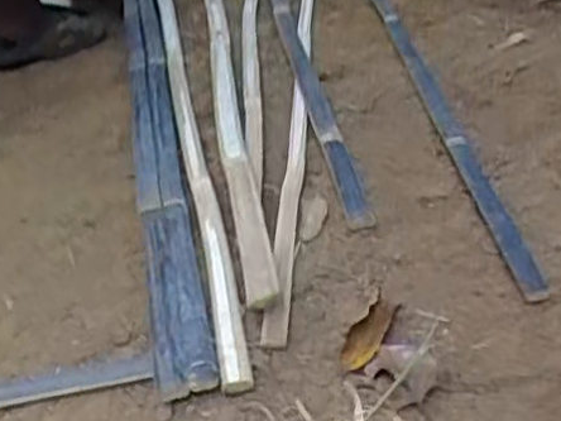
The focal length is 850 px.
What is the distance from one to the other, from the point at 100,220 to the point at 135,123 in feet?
0.83

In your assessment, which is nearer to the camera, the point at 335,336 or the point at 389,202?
the point at 335,336

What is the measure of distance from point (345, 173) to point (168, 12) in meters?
0.93

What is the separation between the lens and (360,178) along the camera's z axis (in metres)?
1.06

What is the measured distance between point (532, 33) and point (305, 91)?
370mm

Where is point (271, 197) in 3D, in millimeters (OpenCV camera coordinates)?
(-11, -15, 1036)

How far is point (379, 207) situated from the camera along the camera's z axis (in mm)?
998

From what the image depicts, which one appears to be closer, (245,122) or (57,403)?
(57,403)

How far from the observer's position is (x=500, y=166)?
1032 mm

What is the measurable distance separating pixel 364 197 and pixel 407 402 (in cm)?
37.3

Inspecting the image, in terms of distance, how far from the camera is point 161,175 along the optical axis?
43.12 inches

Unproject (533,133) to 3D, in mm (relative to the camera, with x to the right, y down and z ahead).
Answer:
(320, -97, 1068)

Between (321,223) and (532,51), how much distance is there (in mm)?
527

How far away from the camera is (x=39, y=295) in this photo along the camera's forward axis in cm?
91.0

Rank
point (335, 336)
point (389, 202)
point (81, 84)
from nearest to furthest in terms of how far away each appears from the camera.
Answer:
point (335, 336), point (389, 202), point (81, 84)

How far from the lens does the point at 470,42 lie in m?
1.38

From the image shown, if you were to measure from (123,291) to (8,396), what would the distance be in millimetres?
181

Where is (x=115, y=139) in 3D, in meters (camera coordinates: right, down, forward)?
(-0.233, -0.100, 1.227)

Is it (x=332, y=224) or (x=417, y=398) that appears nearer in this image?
(x=417, y=398)

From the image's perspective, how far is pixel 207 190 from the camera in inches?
42.25

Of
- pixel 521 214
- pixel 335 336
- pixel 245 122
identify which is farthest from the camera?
pixel 245 122

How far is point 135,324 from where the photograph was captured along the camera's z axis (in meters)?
0.84

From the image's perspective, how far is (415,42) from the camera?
4.992 ft
